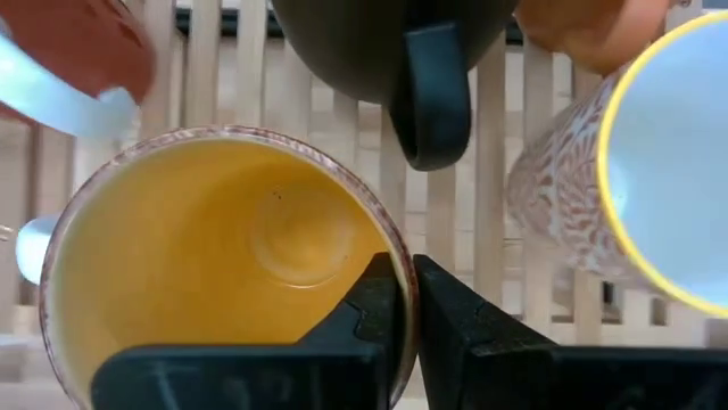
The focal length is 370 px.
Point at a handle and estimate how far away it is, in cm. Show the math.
Pixel: (428, 107)
Edges: (421, 29), (435, 168)
Size in the image = √((435 - 421)² + (168 - 29)²) = 140 px
Physical size ≈ 4.0 cm
Depth = focal length · physical size / size in the image = 370 · 4.0 / 140 = 10.6 cm
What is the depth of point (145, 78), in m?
0.191
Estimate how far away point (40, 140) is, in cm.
20.4
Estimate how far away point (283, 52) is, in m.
0.202
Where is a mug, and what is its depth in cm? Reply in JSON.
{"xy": [221, 232], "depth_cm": 13.5}
